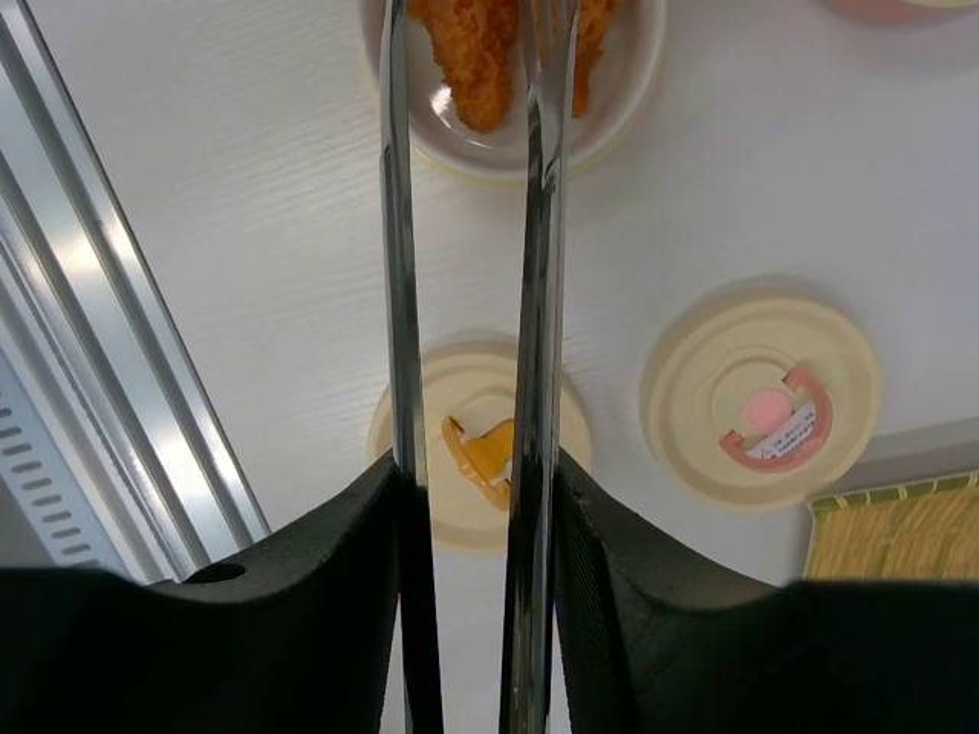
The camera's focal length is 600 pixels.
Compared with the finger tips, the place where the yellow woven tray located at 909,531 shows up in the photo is lower.
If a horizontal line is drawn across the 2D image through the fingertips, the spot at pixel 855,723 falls below it.
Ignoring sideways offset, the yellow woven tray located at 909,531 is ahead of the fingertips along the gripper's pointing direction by 57 millimeters.
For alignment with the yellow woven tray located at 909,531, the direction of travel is right.
